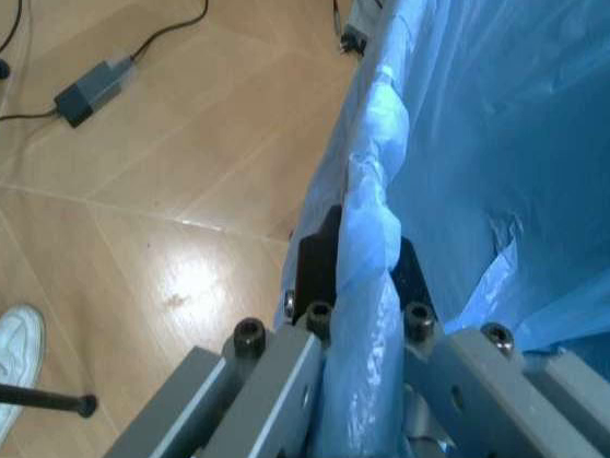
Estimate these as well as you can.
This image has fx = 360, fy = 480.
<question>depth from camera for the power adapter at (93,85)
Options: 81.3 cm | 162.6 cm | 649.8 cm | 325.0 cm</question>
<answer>81.3 cm</answer>
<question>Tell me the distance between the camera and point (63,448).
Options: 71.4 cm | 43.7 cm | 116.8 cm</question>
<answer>71.4 cm</answer>
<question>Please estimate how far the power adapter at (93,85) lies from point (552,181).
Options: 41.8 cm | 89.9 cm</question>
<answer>89.9 cm</answer>
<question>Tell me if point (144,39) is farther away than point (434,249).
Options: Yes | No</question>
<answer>Yes</answer>
